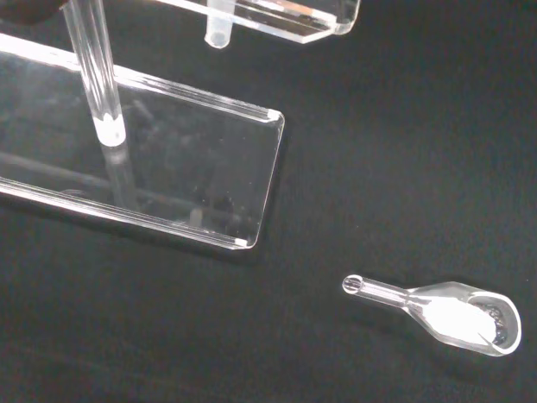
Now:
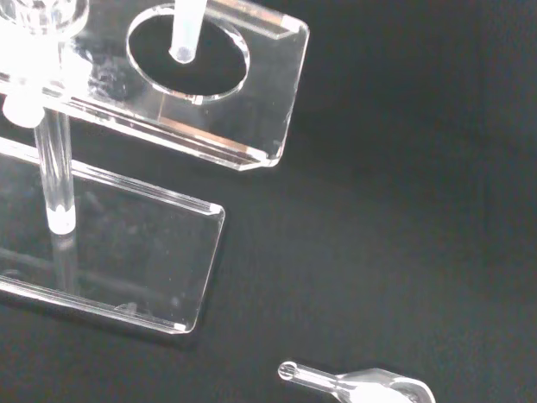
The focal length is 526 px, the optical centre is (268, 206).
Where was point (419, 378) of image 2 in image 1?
[500, 292]
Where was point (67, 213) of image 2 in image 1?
[115, 122]
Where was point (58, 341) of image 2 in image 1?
[117, 255]
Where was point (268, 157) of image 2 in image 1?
[339, 21]
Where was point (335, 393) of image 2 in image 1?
[406, 308]
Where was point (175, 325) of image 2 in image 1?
[236, 241]
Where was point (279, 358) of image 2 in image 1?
[343, 272]
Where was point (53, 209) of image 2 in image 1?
[100, 118]
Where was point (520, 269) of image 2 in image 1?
out of view
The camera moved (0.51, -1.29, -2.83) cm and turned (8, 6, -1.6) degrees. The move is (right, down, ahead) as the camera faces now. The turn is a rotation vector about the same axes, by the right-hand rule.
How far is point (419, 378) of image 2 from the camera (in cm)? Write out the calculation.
In image 1: (500, 292)
Lens distortion: small
With the camera's turn undone = (500, 292) rotated by (-8, -6, 1.6) degrees = (440, 370)
Disparity in x = 440 - 419 = 21 px
Pixels from centre = 440 - 268 = 172 px
Depth = (focal length * move right - pixels from centre * move ahead) / disparity = (526 * 0.51 - 172 * (-2.83)) / 21 = (268.26 - (-486.76)) / 21 = 755.02 / 21 = 36.0 cm
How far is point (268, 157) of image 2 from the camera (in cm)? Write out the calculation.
In image 1: (339, 21)
Lens distortion: small
With the camera's turn undone = (339, 21) rotated by (-8, -6, 1.6) degrees = (286, 103)
Disparity in y = 103 - 157 = -54 px
Pixels from centre = 103 - 206 = -103 px
Depth = (focal length * move down - pixels from centre * move ahead) / disparity = (526 * (-1.29) - (-103) * (-2.83)) / (-54) = (-678.54 - 291.49) / (-54) = -970.03 / (-54) = 18.0 cm
